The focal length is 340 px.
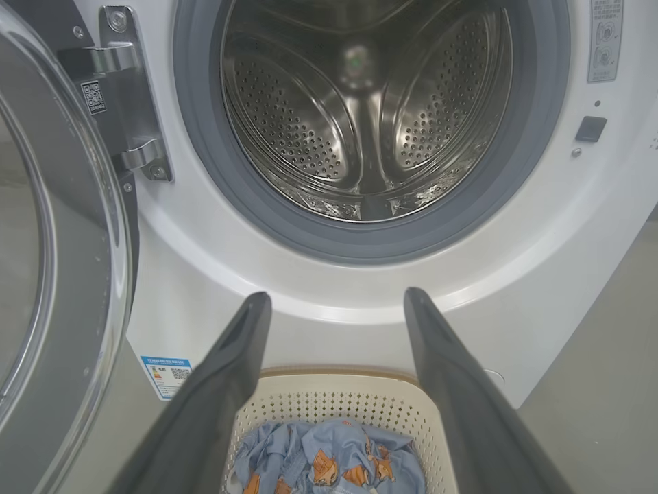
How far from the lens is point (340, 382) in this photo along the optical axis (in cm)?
46.5

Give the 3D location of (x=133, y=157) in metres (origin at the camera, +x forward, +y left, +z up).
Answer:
(0.276, 0.156, 0.072)

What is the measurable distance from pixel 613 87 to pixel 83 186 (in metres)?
0.404

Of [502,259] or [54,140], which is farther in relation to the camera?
[502,259]

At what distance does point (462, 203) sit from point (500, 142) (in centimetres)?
6.8

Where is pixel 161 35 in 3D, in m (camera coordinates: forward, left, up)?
(0.251, 0.125, 0.157)

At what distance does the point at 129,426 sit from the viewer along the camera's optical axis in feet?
1.672

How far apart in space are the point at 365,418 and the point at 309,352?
5.56 inches

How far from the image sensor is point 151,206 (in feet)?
1.093

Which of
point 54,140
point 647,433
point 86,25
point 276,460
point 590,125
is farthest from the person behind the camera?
point 647,433

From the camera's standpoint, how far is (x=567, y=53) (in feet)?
0.836

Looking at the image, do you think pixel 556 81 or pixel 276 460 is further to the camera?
pixel 276 460

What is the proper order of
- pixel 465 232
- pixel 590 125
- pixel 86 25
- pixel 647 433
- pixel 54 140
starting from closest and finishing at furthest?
pixel 54 140, pixel 86 25, pixel 590 125, pixel 465 232, pixel 647 433

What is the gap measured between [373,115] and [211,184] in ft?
1.103

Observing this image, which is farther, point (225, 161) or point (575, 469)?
point (575, 469)

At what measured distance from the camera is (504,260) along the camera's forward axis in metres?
0.371

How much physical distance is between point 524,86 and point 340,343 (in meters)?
0.341

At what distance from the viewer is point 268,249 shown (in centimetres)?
37.4

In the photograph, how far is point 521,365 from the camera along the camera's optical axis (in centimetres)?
46.0

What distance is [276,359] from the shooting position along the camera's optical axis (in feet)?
1.487

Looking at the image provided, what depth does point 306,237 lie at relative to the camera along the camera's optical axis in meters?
0.365

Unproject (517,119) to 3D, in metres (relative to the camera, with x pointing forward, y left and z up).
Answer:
(0.294, -0.170, 0.115)

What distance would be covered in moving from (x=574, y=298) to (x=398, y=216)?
0.231 metres
